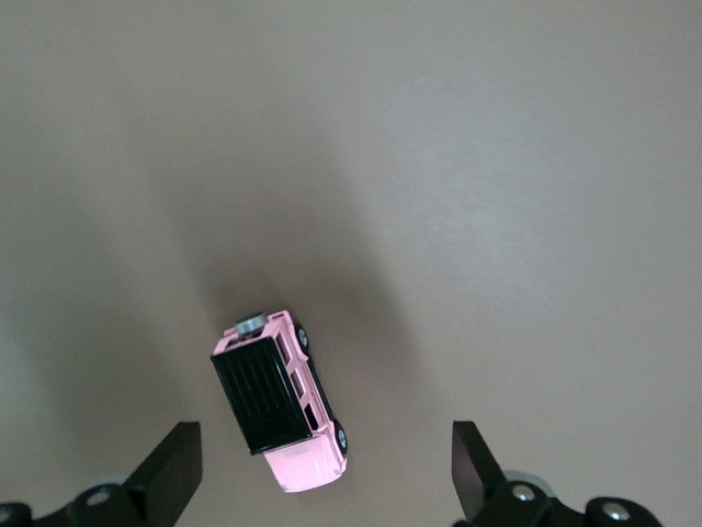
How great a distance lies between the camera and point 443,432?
307 millimetres

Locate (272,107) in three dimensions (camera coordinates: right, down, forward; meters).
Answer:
(-0.055, -0.108, 0.283)

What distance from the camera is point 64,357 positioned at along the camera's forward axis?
32.3cm

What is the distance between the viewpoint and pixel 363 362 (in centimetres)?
30.4

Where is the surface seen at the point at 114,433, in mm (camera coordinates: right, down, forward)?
(-187, 129, 329)

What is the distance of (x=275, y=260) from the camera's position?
29.9cm

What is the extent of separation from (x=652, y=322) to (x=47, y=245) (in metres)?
0.430

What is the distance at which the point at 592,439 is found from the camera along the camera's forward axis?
0.978ft

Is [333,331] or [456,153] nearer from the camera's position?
[456,153]

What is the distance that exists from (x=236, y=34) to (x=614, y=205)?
272 millimetres

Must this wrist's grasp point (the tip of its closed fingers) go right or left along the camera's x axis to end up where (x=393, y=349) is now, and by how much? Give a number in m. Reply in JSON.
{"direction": "right", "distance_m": 0.038}

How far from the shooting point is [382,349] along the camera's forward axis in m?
0.302

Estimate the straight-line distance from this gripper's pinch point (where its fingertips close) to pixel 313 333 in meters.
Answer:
0.142

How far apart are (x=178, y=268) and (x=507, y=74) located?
258 mm

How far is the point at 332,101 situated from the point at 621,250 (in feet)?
0.702

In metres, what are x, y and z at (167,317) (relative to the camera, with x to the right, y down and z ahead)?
(-0.138, 0.036, 0.311)

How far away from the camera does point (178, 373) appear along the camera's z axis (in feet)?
1.042

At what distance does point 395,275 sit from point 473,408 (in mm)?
112

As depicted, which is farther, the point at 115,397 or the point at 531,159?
the point at 115,397

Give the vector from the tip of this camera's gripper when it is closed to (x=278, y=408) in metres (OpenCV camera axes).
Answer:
(-0.037, 0.025, 0.101)

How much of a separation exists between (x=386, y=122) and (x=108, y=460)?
1.092 ft

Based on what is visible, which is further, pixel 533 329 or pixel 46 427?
pixel 46 427

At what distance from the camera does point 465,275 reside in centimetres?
28.9

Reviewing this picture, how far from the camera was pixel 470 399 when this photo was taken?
0.301 metres

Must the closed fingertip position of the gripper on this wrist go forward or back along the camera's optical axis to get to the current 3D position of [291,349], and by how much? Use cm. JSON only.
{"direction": "forward", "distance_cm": 11.6}
